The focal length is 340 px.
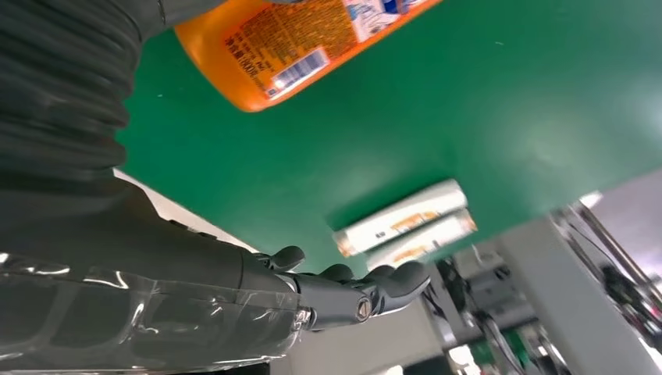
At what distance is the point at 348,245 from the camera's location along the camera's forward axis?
463 mm

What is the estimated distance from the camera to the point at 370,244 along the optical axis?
46.7cm

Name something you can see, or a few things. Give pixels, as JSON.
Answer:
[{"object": "bottle", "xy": [297, 47]}]
